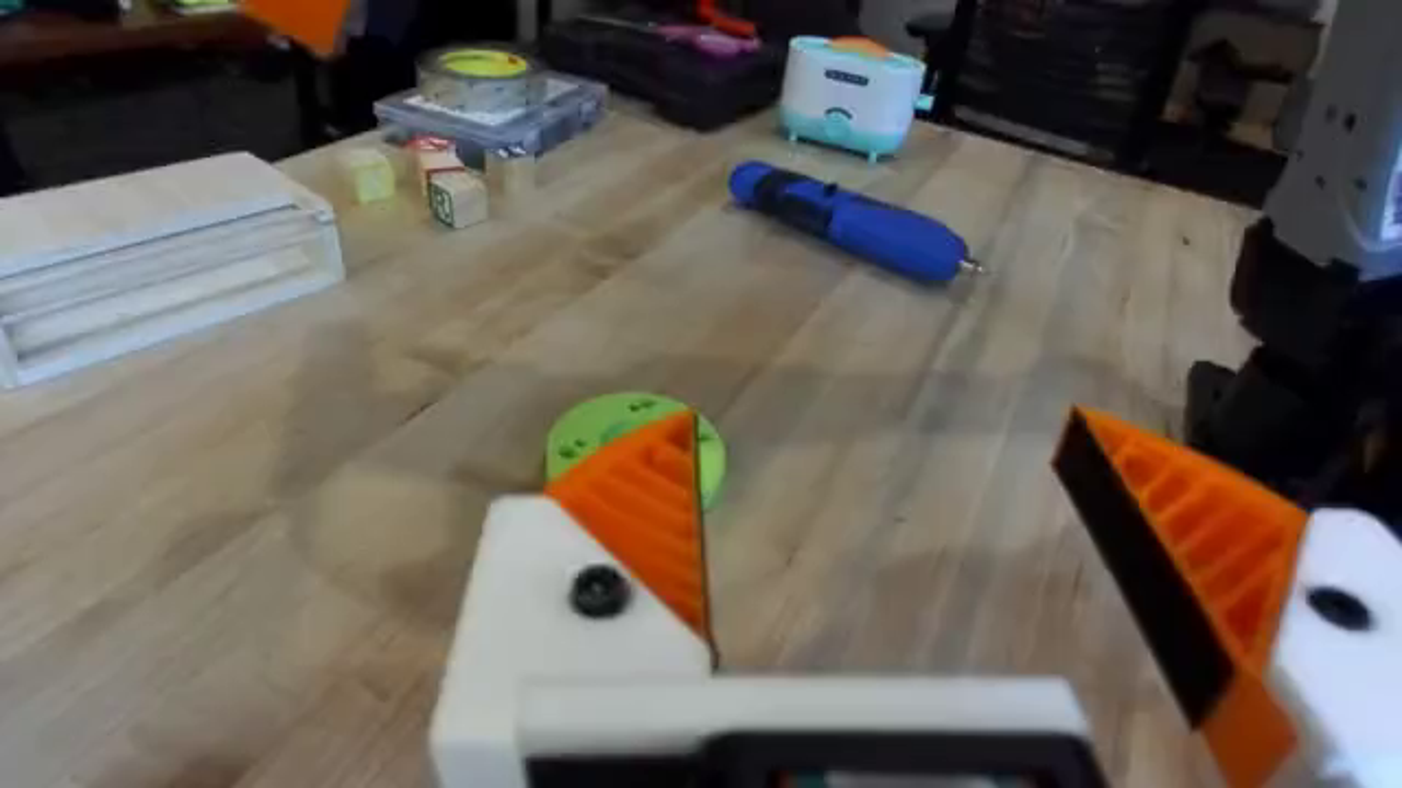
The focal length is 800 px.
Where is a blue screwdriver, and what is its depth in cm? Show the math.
Location: (851, 219)
Endpoints: (842, 253), (865, 196)
Span in the image = sqrt((865 - 842)^2 + (253 - 196)^2) = 61 px
True span ≈ 4.6 cm
Depth = focal length * true span / span in the image = 800 * 4.6 / 61 = 60.3 cm
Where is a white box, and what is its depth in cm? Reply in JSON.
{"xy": [152, 250], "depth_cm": 45.0}
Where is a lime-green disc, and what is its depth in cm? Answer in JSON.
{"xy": [596, 421], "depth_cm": 40.7}
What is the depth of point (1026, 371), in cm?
52.9
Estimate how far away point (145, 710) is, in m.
0.283
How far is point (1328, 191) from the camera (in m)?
0.351
